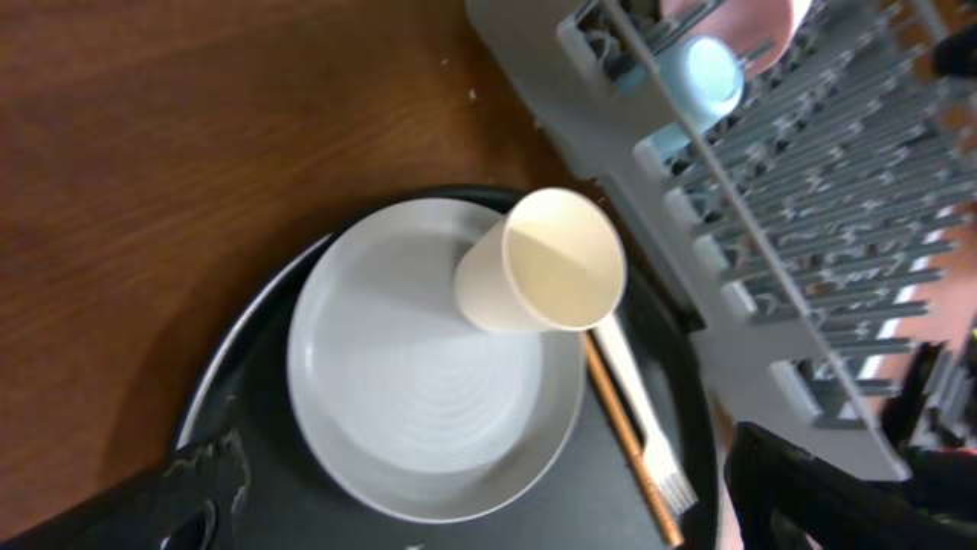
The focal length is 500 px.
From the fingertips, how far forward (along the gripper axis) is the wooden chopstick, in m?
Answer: 0.222 meters
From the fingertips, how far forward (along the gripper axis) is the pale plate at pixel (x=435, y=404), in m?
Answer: 0.165 meters
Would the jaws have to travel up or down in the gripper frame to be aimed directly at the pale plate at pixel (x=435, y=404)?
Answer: down
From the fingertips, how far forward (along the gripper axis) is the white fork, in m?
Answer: 0.194 meters
